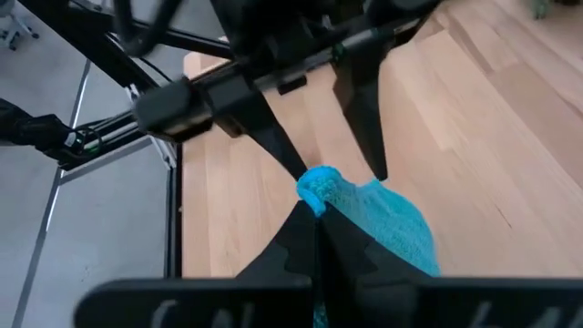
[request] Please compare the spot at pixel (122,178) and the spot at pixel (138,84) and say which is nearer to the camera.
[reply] the spot at pixel (138,84)
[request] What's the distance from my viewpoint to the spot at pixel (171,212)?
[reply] 471 millimetres
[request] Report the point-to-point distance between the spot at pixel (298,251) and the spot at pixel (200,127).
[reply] 144 millimetres
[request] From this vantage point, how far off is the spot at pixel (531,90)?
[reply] 355 millimetres
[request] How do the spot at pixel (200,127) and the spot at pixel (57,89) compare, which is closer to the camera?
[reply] the spot at pixel (200,127)
